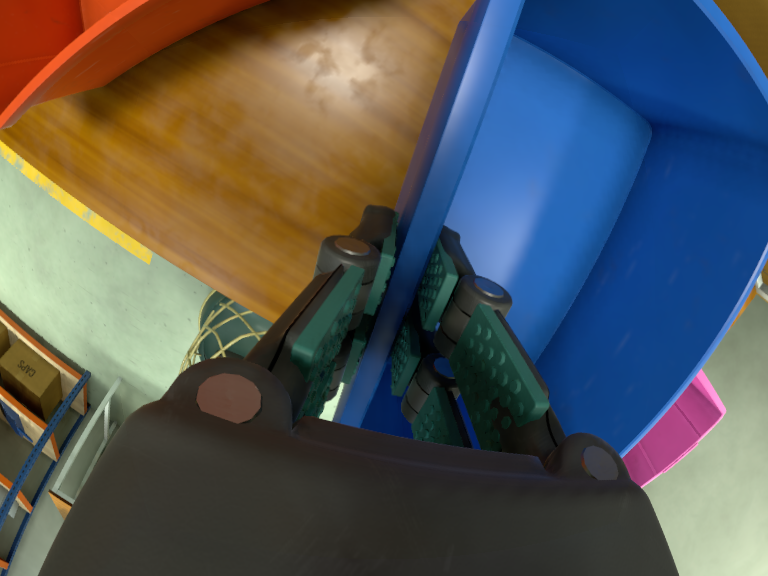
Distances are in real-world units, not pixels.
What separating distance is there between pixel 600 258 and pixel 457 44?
22.3 cm

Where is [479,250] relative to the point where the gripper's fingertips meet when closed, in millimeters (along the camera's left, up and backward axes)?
(-72, 31, -138)

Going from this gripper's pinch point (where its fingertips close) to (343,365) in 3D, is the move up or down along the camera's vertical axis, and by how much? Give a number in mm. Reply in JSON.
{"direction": "down", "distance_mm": 22}

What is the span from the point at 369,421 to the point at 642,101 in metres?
0.330

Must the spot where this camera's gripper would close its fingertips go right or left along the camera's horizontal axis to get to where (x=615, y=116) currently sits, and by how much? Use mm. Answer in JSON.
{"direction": "right", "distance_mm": 184}

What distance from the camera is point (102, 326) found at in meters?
1.395

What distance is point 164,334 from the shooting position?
4.684 ft

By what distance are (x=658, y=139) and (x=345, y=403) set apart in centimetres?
31.6

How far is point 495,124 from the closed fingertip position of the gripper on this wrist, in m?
0.164

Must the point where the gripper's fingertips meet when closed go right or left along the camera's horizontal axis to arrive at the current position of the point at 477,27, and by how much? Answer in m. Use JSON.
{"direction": "right", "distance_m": 0.023}

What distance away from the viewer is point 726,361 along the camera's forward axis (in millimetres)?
1359

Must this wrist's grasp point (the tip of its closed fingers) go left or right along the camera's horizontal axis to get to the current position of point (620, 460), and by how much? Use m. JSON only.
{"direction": "right", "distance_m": 0.038}

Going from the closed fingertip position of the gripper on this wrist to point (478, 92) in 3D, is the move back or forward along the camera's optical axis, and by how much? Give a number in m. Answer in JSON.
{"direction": "back", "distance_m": 0.046}

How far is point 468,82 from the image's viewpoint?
8.2cm

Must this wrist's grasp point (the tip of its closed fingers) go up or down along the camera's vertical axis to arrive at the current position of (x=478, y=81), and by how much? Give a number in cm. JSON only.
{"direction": "up", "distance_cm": 5.9}

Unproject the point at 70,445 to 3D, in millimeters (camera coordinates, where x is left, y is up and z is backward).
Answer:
(2069, -1039, -1437)

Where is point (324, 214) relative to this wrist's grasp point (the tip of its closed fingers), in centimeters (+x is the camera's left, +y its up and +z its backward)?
(6.1, 7.3, -19.8)

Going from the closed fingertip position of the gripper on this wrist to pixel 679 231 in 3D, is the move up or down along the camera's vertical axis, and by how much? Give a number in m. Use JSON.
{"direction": "up", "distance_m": 0.044}

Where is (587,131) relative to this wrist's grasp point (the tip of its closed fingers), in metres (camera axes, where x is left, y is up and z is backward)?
(-0.156, 0.124, -0.090)

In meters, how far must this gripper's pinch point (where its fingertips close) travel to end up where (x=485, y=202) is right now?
0.153
